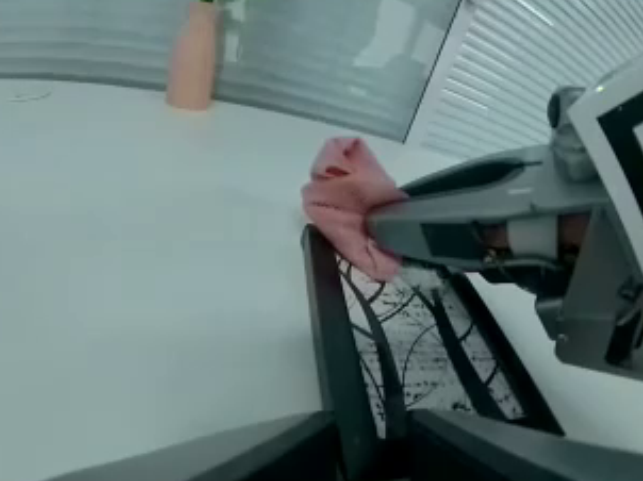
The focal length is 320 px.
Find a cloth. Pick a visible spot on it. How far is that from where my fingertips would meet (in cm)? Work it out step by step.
Where the fingertips would meet: at (386, 392), depth ≈ 11.0 cm
Cloth: at (345, 198), depth ≈ 18.6 cm
Forward = object depth - fingertip depth = 18.6 - 11.0 = 7.6 cm
Right of the fingertips ≈ -1.9 cm
Down from the fingertips ≈ -8.0 cm
Total distance = √(forward² + right² + down²) = √(7.6² + (-1.9)² + (-8.0)²) = 11.2 cm
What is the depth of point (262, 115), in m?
0.41
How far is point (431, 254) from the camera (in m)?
0.16
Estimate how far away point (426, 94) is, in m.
0.51
